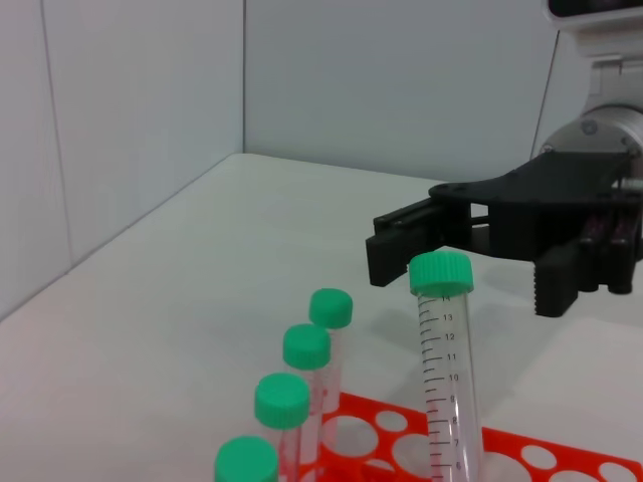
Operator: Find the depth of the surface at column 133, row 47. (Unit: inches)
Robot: 21.9 inches.
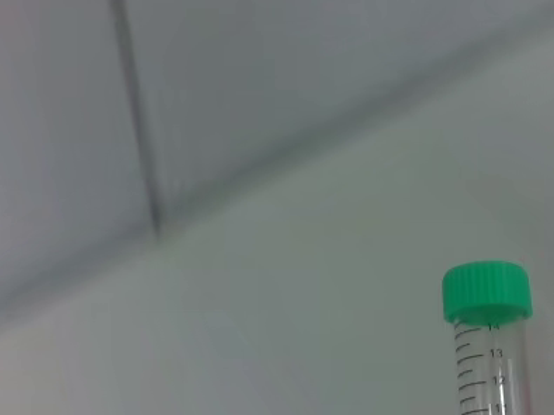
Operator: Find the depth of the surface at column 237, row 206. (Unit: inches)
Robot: 16.4 inches.
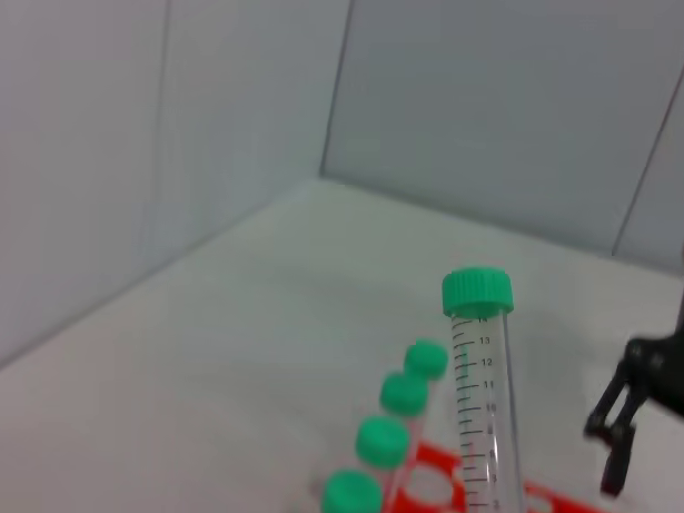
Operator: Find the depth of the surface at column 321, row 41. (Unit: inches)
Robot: 30.2 inches.
